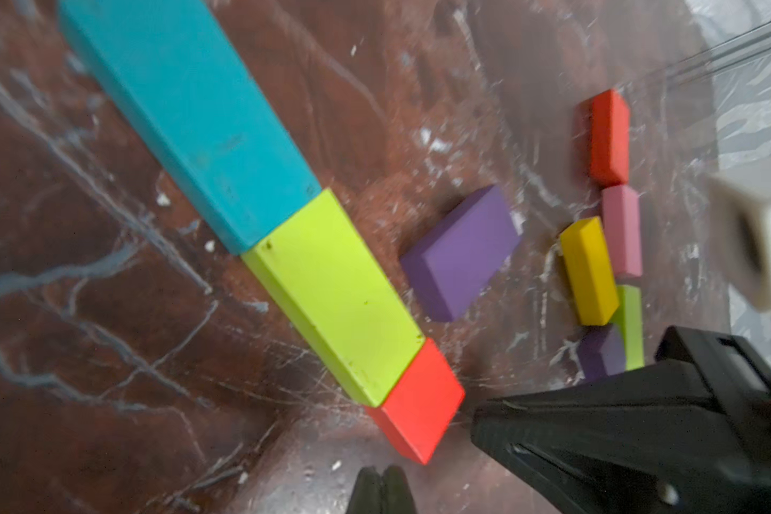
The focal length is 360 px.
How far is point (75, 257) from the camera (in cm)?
8.2
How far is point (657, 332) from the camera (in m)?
0.325
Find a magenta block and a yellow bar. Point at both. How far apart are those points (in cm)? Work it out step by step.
Magenta block: at (457, 255), depth ≈ 14.2 cm
Yellow bar: at (315, 266), depth ≈ 10.3 cm
Gap across the image ≈ 4.9 cm
Depth gap = 14.2 - 10.3 = 3.9 cm
Distance = √(gap across the image² + depth gap²) = √(4.9² + 3.9²) = 6.3 cm
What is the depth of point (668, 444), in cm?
10.9
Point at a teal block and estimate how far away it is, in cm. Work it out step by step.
Position in the image: (141, 29)
Edges: (137, 132), (242, 62)
Size in pixels = √((242 - 137)² + (132 - 62)²) = 126 px
Actual size ≈ 3.1 cm
Distance = focal length × actual size / size in pixels = 360 × 3.1 / 126 = 8.9 cm
